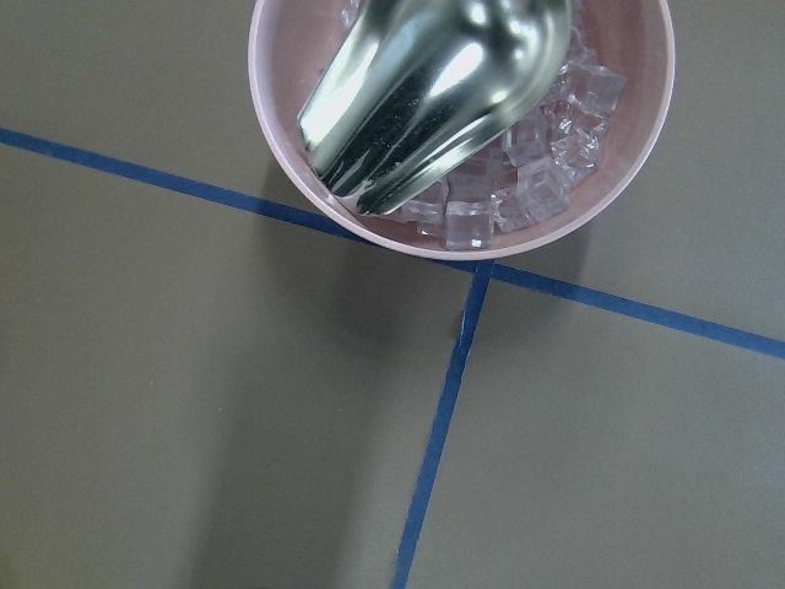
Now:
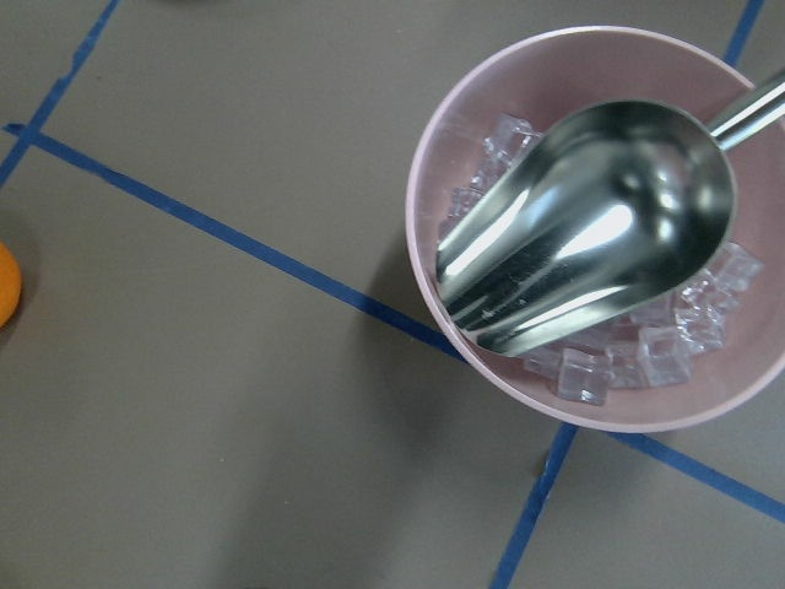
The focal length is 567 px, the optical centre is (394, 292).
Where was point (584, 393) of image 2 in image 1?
[474, 241]
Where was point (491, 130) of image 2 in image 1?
[343, 2]
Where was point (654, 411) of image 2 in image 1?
[533, 235]
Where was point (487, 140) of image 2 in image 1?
[343, 13]
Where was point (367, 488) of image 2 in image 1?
[296, 381]
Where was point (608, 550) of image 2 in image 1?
[536, 393]
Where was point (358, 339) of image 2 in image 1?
[262, 242]
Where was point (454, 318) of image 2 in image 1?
[332, 190]
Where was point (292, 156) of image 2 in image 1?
[163, 75]
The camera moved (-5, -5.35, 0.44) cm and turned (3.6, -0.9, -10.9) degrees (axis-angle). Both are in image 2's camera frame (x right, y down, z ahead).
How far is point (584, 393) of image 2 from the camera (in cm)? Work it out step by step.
In image 1: (474, 241)
Lens distortion: small
Corrected for the turn = (474, 241) rotated by (-3.6, 0.9, 10.9) degrees = (488, 293)
Shift in y = 293 − 393 = -100 px
Pixels from centre = 293 − 292 = 1 px
Depth = (focal length × move down − pixels from centre × move ahead) / shift = (567 × (-5.35) − 1 × 0.44) / (-100) = (-3033.45 − 0.44) / (-100) = -3033.89 / (-100) = 30.3 cm
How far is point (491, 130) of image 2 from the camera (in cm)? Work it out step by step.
In image 1: (343, 2)
Lens distortion: small
Corrected for the turn = (343, 2) rotated by (-3.6, 0.9, 10.9) degrees = (404, 42)
Shift in y = 42 − 130 = -88 px
Pixels from centre = 42 − 292 = -250 px
Depth = (focal length × move down − pixels from centre × move ahead) / shift = (567 × (-5.35) − (-250) × 0.44) / (-88) = (-3033.45 − (-110)) / (-88) = -2923.45 / (-88) = 33.2 cm
